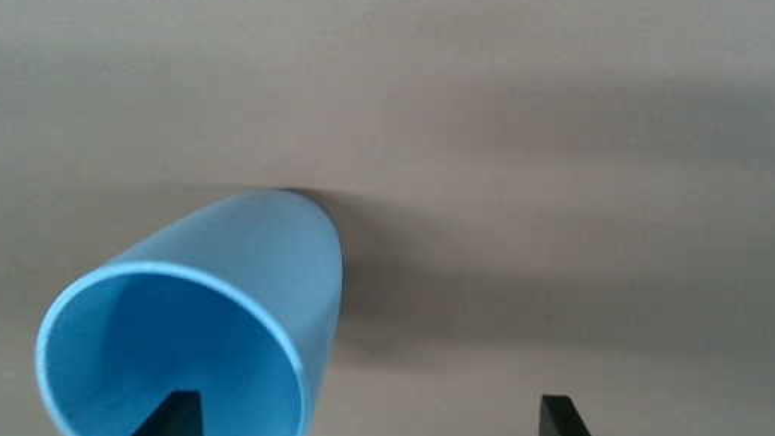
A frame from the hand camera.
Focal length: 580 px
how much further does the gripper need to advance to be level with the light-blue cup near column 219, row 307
0.08 metres

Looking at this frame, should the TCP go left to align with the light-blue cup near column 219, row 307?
yes

